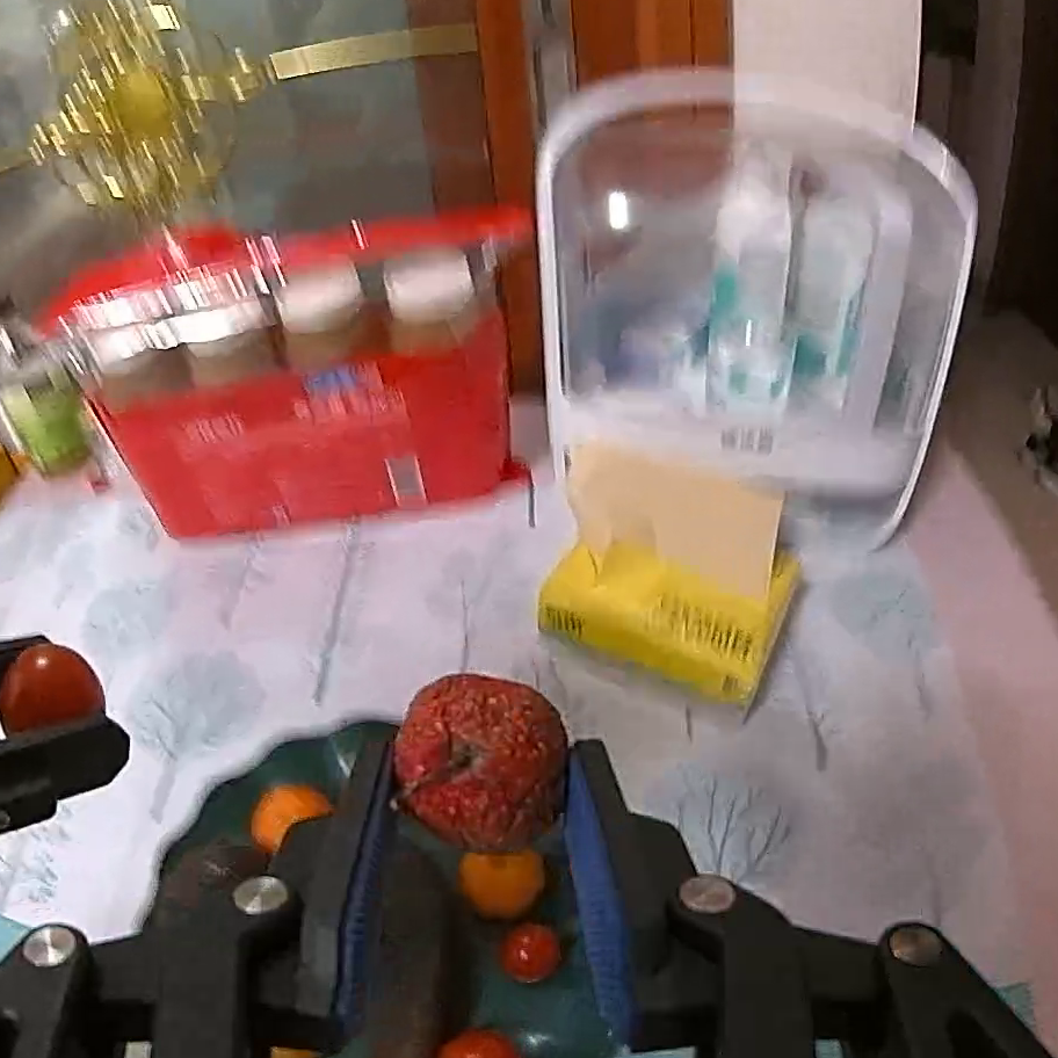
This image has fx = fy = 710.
**Question:** The rough red lychee-like fruit at pixel <482, 773> and the long dark fruit at pixel <408, 984>: distance, in cm? A rough figure will do. Say it as you would aloud.
**Answer:** twenty-two centimetres

**Question:** Could you tell me the width of the rough red lychee-like fruit at pixel <482, 773>, in cm? A rough figure will do. Say it as you would aloud.
**Answer:** three centimetres

**Question:** Which is the closer of the two, the long dark fruit at pixel <408, 984> or the rough red lychee-like fruit at pixel <482, 773>?
**Answer:** the rough red lychee-like fruit

